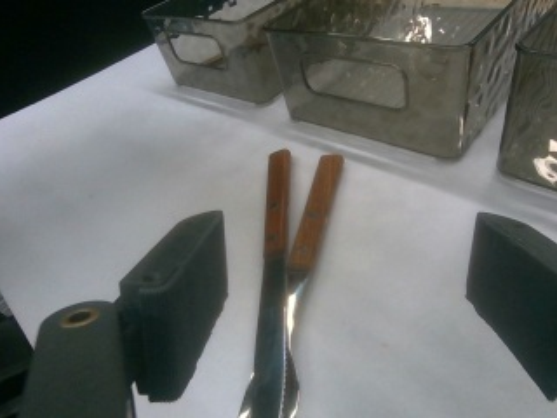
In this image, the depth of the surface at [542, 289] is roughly 2.7 inches.
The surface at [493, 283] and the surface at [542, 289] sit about 0.6 inches from each other.
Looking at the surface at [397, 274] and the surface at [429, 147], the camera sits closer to the surface at [397, 274].
